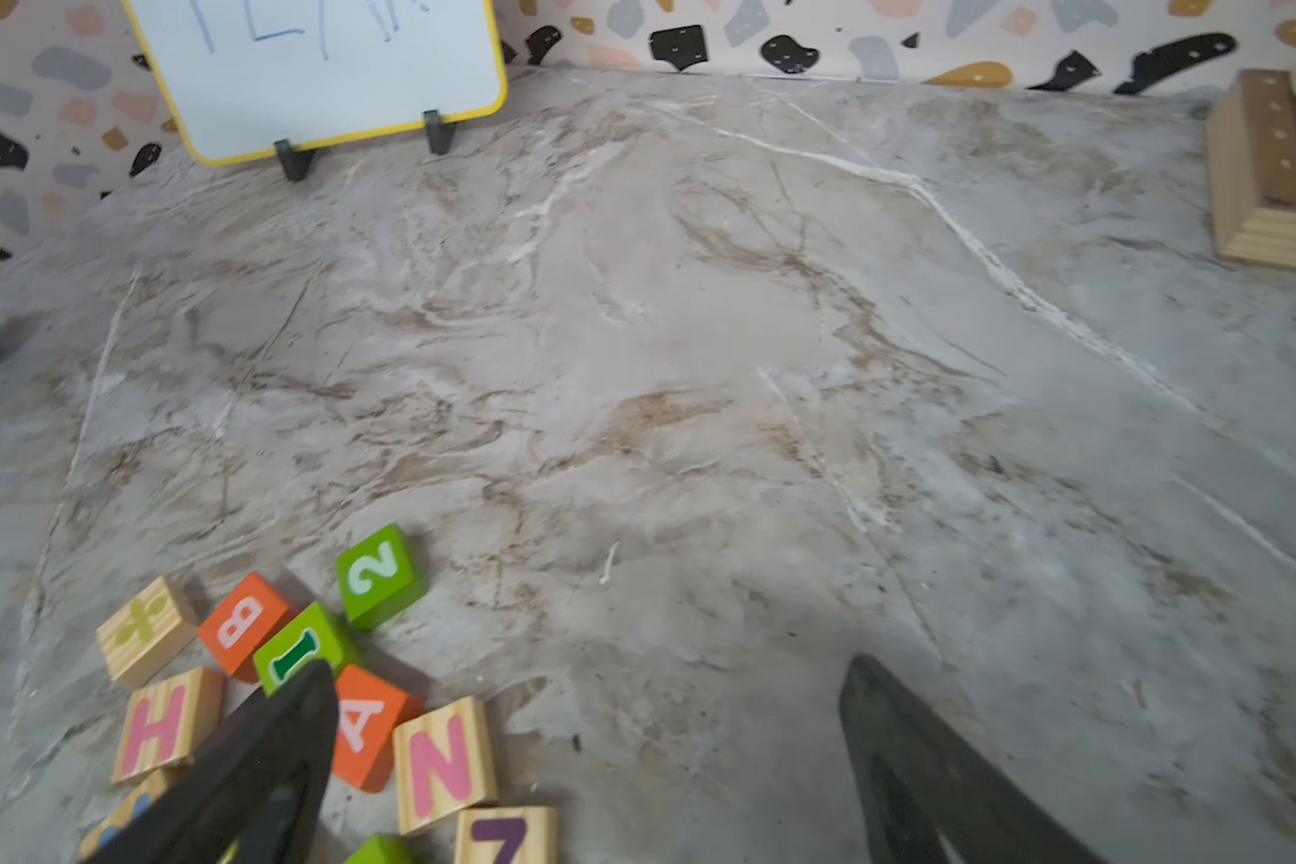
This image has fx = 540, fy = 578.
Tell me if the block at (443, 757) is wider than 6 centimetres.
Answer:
no
